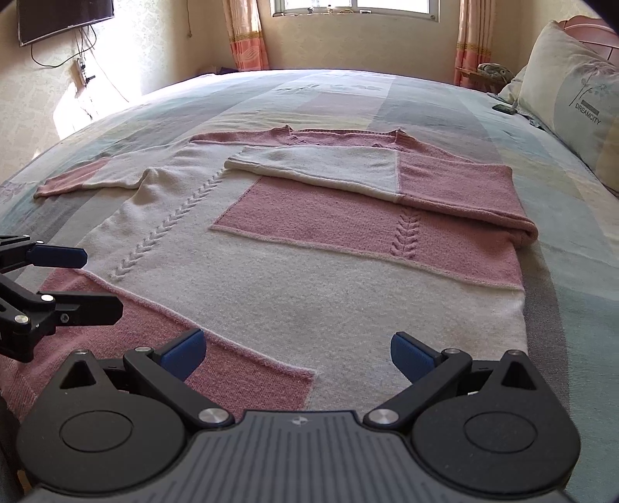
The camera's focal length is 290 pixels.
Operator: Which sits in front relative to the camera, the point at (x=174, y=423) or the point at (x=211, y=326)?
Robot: the point at (x=174, y=423)
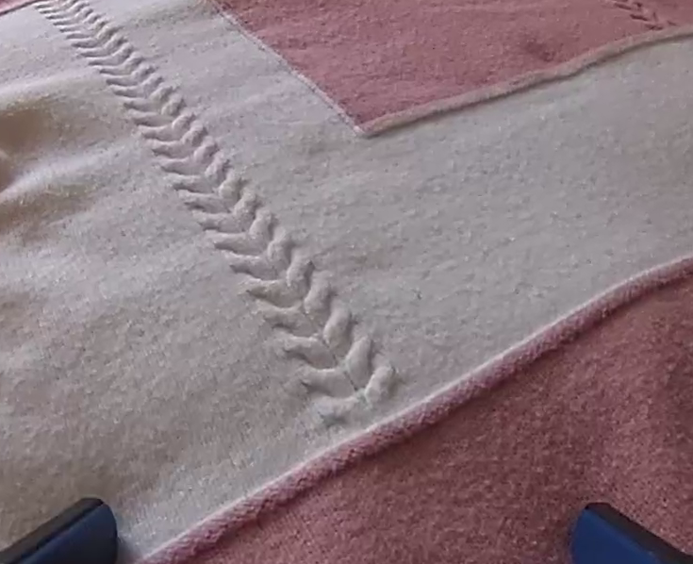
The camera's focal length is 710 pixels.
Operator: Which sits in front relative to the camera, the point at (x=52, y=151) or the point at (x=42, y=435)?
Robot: the point at (x=42, y=435)
